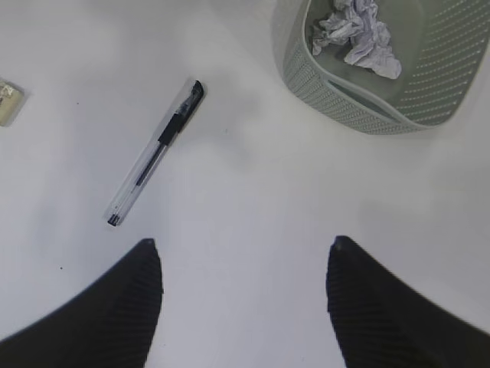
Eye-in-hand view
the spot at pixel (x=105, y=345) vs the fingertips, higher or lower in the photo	Lower.
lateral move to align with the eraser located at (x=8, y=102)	19 centimetres left.
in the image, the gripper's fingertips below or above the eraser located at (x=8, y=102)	Below.
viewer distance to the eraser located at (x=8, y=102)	31 centimetres.
